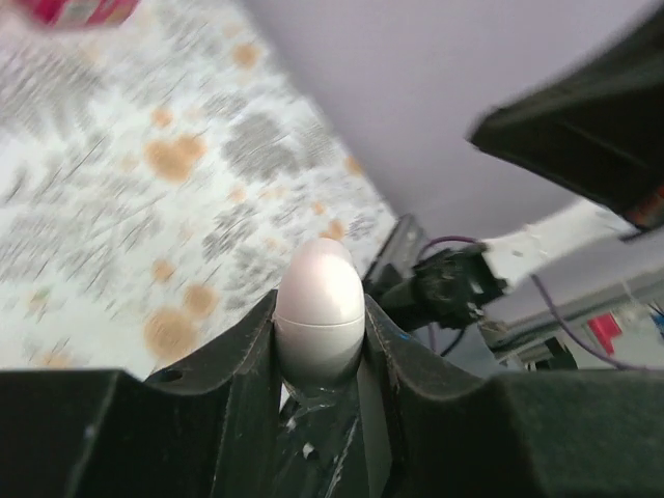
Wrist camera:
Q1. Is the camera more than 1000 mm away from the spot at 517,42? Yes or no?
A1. No

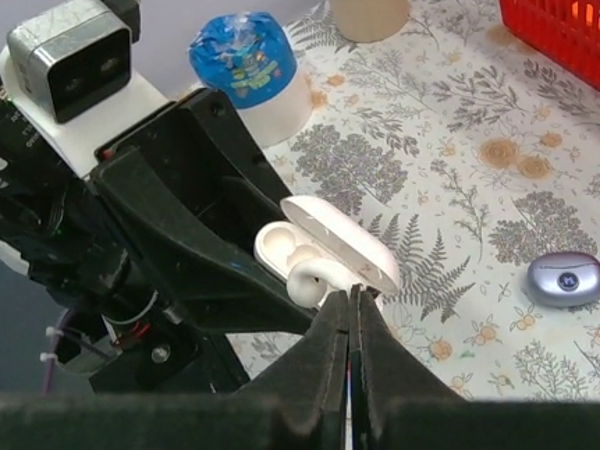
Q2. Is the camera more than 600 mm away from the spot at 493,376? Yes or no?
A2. No

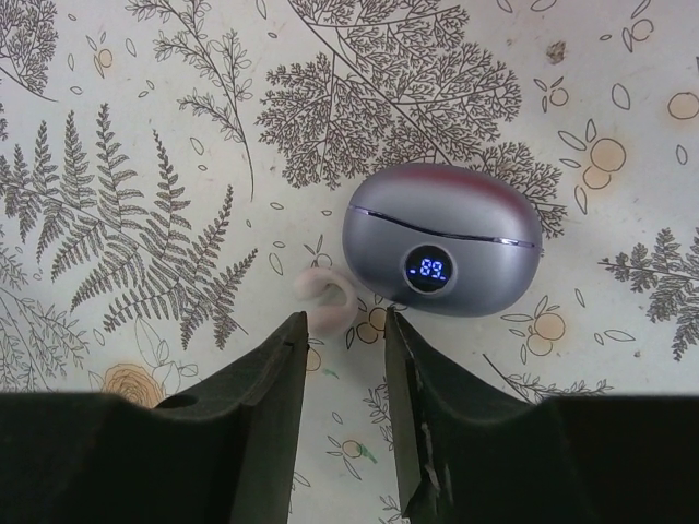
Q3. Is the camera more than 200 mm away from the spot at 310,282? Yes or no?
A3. No

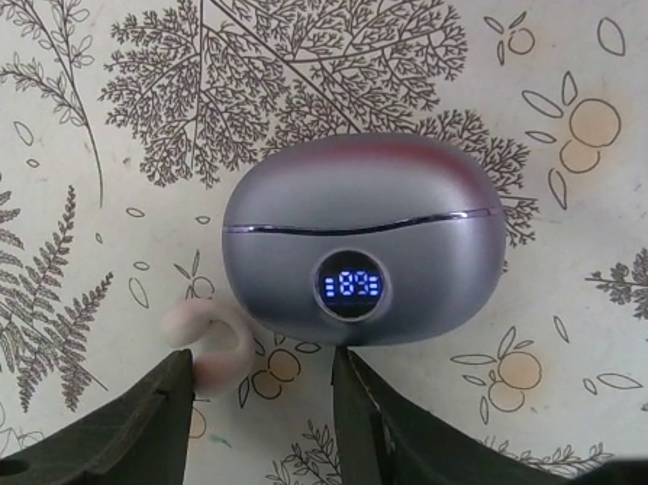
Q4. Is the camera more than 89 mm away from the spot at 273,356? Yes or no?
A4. Yes

